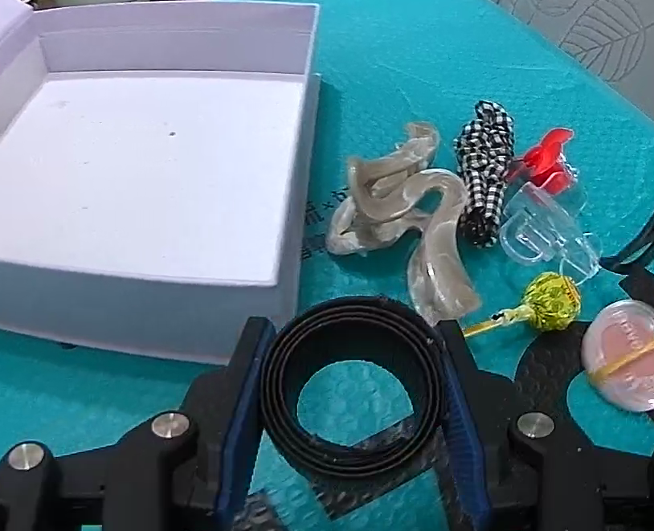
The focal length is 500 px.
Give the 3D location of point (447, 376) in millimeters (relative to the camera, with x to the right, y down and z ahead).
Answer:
(25, 24, 100)

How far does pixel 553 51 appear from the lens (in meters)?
0.35

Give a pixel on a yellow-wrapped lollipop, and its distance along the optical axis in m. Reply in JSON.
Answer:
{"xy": [547, 302], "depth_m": 0.198}

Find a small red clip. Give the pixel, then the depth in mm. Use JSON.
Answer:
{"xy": [547, 158], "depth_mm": 241}

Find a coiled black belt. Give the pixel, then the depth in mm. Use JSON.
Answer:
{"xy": [349, 402], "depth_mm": 192}

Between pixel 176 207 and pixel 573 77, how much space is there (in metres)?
0.31

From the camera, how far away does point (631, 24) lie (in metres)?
0.40

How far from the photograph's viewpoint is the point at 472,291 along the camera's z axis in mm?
187

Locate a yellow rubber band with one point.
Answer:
[631,357]

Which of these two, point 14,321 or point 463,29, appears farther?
point 463,29

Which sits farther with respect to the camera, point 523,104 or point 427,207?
point 523,104

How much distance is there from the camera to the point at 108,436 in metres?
0.18

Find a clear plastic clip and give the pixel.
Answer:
(551, 238)

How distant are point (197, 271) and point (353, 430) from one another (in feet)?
0.33

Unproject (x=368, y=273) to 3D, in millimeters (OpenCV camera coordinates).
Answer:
(19, 4, 230)

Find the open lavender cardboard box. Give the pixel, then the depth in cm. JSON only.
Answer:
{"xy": [125, 173], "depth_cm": 26.0}

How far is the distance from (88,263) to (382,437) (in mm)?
158

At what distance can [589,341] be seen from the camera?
20.3 centimetres

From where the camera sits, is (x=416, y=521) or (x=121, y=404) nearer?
(x=416, y=521)

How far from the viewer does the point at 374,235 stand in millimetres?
221

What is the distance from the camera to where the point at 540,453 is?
0.07 metres

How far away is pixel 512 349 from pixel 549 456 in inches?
5.60

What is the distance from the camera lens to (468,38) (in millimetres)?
367
